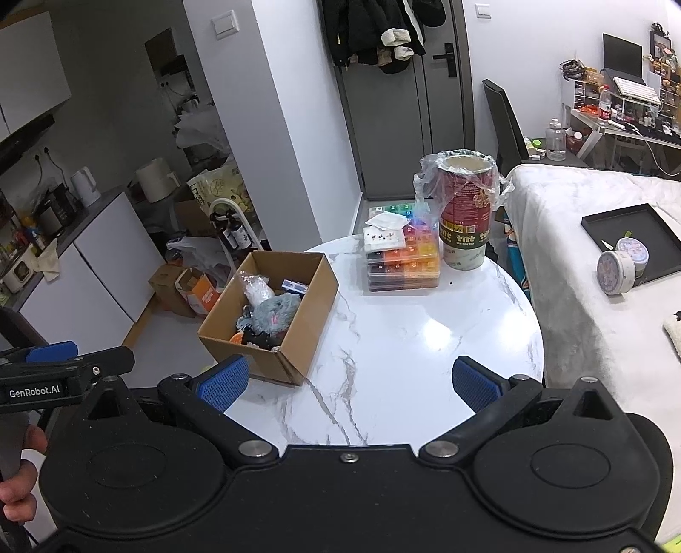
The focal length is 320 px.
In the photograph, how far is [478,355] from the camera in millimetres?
445

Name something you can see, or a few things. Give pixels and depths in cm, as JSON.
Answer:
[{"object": "grey plush", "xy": [275, 313], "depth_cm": 49.6}]

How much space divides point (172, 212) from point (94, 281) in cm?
68.6

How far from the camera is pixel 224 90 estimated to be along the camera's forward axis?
90.8 cm

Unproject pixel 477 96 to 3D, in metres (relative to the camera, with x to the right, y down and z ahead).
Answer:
(0.762, -1.100, 1.543)

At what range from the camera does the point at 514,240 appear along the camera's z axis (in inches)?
51.10

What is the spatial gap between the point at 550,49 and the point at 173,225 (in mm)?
2608

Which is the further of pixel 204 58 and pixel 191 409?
pixel 204 58

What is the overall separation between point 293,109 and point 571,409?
4.006 ft

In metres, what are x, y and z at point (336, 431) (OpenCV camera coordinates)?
(-0.017, 0.207, 0.402)

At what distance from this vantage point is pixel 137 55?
1368 mm

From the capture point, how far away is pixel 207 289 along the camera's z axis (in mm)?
1515

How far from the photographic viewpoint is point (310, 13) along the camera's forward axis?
1.177m

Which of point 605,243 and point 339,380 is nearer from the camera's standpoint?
point 339,380

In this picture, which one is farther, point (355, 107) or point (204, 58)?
point (355, 107)

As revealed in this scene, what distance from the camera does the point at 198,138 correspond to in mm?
1244

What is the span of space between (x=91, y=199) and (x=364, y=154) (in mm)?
1817

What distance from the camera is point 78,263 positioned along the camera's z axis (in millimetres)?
1214
